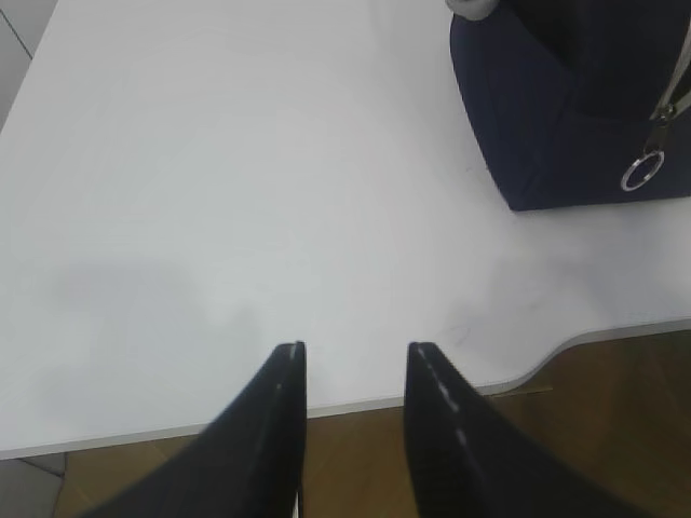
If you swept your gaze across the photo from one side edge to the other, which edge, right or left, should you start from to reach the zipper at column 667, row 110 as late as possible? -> Left.
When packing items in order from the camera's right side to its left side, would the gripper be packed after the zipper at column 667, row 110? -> Yes.
